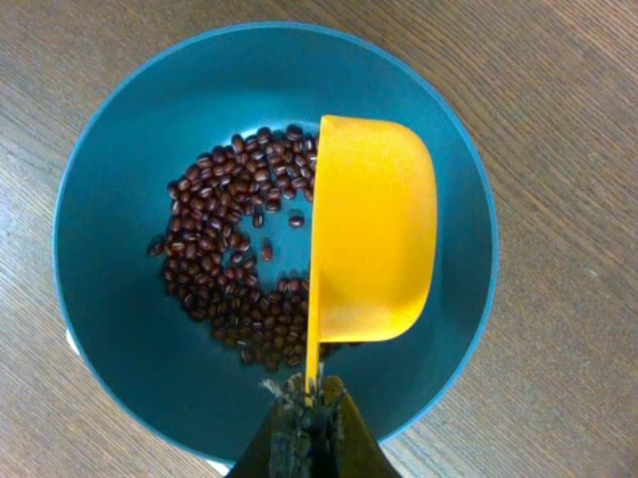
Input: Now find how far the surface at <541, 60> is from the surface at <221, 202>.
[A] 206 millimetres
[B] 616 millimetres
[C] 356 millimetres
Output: [A]
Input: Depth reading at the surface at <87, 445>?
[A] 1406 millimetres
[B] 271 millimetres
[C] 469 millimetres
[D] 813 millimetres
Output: [B]
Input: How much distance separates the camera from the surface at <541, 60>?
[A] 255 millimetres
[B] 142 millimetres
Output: [A]
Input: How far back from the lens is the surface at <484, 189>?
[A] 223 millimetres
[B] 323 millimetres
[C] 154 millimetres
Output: [C]
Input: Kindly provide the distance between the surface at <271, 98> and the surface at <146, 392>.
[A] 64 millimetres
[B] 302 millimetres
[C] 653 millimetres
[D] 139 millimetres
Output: [D]
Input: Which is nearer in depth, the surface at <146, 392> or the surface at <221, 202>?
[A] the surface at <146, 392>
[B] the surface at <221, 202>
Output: [A]
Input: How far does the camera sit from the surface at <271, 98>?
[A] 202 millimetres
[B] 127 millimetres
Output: [A]
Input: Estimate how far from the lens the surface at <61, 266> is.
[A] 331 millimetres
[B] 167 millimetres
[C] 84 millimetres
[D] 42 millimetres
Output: [B]
